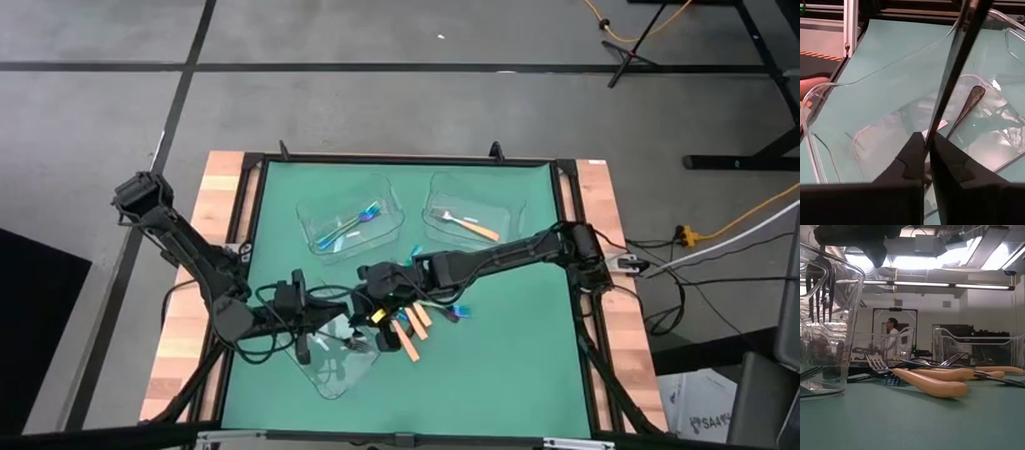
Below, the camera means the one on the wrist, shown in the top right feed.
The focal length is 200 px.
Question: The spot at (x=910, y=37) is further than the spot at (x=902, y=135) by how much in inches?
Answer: approximately 4.1 inches

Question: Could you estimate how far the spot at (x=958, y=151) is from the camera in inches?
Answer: approximately 3.2 inches

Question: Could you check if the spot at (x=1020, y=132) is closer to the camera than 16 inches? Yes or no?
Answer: yes

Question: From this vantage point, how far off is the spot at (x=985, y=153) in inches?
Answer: approximately 10.3 inches

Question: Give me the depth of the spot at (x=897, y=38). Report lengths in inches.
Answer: approximately 15.6 inches

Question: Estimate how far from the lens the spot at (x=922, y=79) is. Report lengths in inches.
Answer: approximately 13.2 inches

